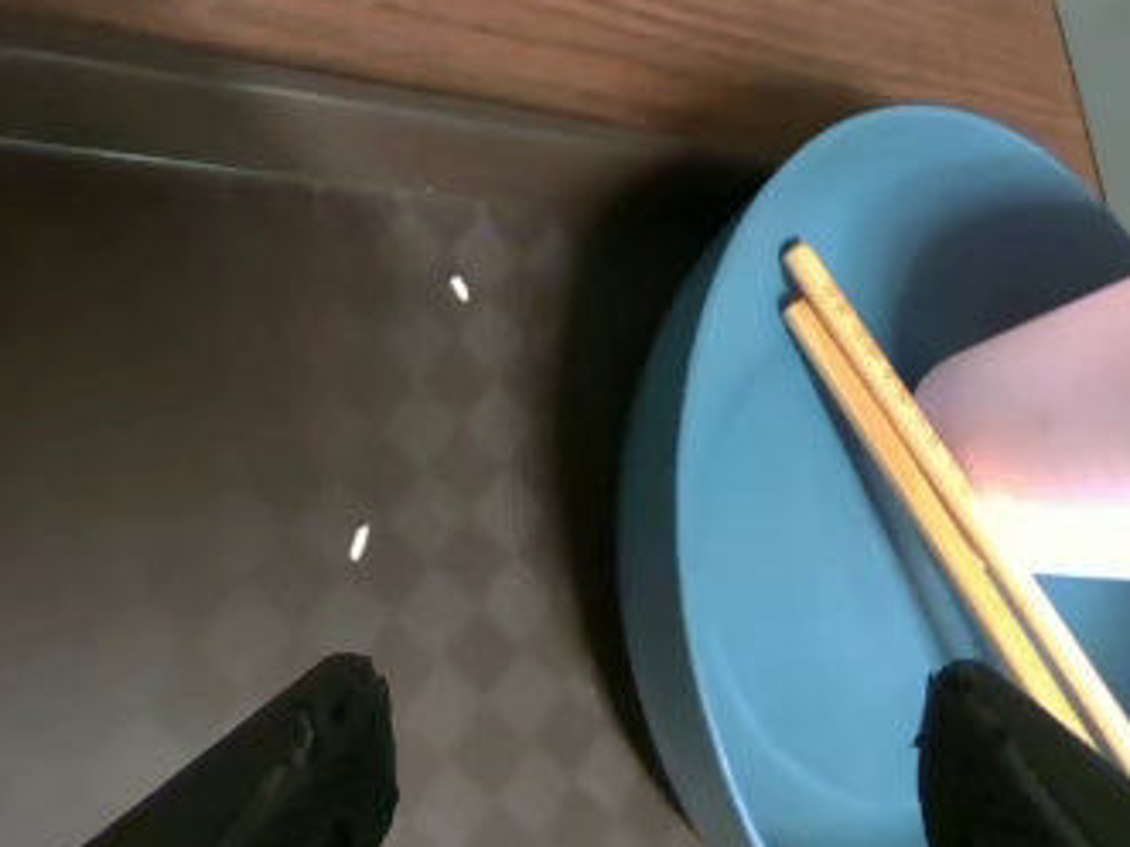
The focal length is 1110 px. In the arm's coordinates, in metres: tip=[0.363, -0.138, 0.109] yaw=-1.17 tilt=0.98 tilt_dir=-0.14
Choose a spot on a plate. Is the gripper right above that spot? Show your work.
Plate: at (793, 619)
Where the gripper would land: (219, 710)
Offset right in the picture ~ 0.126 m
Offset up in the picture ~ 0.021 m
Picture right, in the arm's axes = (cos(yaw), sin(yaw)) = (cos(-1.17), sin(-1.17)) = (0.390, -0.921)
Picture up, in the arm's axes = (-sin(yaw), cos(yaw)) = (0.921, 0.390)
Move = offset right * picture right + offset up * picture up = 0.126 * (0.390, -0.921) + 0.021 * (0.921, 0.390) = (0.068, -0.108) m
New position = tip + move = (0.363, -0.138) + (0.068, -0.108) = (0.431, -0.246) m
Length of the move = sqrt(0.068**2 + (-0.108)**2) = 0.128 m
Lined up (within 0.02 m)? 0.128 >= 0.02, so no
